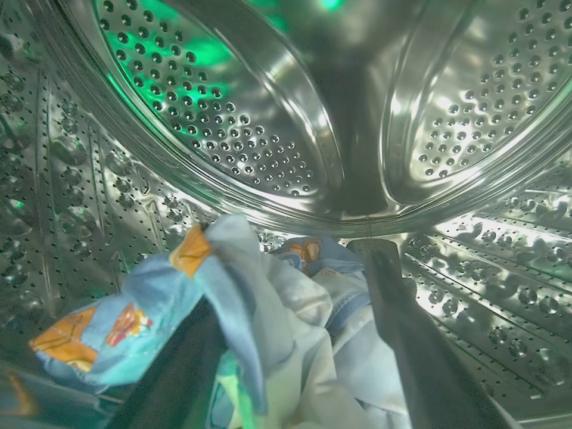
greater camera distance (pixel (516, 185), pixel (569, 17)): pixel (516, 185)
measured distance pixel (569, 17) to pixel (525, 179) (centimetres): 14.0
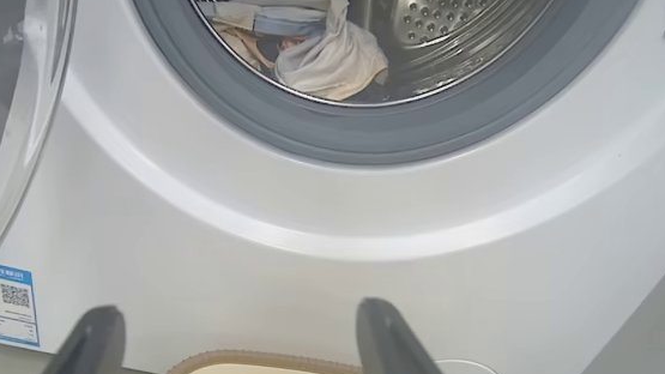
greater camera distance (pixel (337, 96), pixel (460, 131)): pixel (337, 96)
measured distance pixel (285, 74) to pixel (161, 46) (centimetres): 13.4
